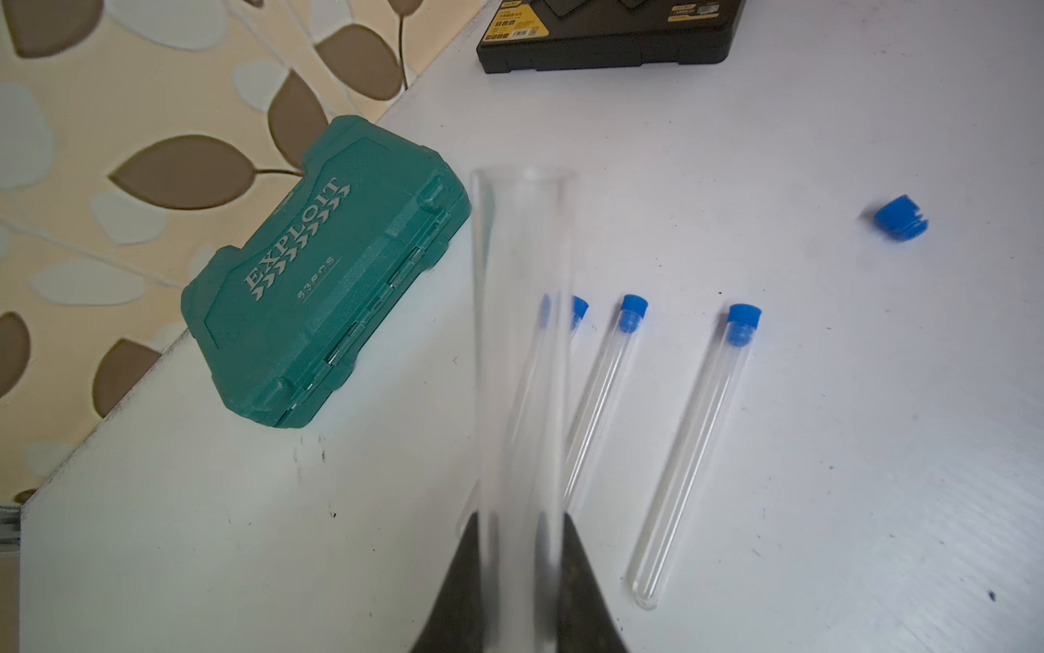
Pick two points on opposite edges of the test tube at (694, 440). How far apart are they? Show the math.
Actual size ≈ 16.1 cm
Edge pixels: (637, 602), (744, 304)
Apparent size = √((744 - 637)² + (602 - 304)²) = 317 px
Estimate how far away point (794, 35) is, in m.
0.282
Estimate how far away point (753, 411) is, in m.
0.198
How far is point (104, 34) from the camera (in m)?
0.298
